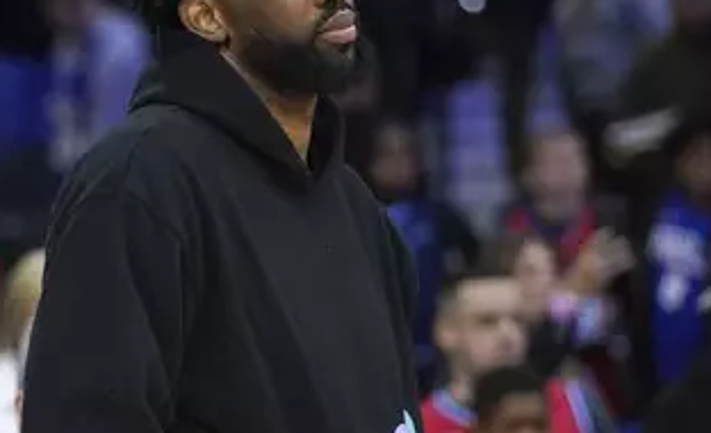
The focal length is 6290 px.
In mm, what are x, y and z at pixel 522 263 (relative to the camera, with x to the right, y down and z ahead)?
(566, 158, 21236)

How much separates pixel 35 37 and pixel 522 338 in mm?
13065

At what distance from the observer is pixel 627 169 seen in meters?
25.1

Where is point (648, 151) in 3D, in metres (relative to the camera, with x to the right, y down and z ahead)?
(1.16, -0.26, 24.85)

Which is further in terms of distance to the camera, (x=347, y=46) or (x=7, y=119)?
(x=7, y=119)

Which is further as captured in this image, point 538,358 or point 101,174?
point 538,358

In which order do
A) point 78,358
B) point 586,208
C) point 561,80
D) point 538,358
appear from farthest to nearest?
point 561,80
point 586,208
point 538,358
point 78,358

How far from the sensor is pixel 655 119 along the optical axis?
25.5m

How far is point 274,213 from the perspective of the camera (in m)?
7.87

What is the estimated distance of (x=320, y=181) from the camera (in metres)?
8.09

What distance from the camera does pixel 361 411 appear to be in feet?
25.8

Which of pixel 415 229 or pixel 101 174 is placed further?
pixel 415 229

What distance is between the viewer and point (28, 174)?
32280 millimetres

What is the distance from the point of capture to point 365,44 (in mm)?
8221

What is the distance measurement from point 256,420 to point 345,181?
2.25ft

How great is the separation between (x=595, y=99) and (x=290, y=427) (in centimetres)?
2115

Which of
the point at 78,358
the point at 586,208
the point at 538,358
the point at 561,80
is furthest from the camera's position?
the point at 561,80

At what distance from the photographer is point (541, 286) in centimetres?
2138

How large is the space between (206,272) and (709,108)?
57.3 ft

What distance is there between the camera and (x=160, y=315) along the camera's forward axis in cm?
760

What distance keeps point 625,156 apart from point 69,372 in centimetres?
1771

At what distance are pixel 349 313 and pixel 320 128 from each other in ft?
1.26

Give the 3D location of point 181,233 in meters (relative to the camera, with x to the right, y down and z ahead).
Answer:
(-0.21, 0.02, 7.62)
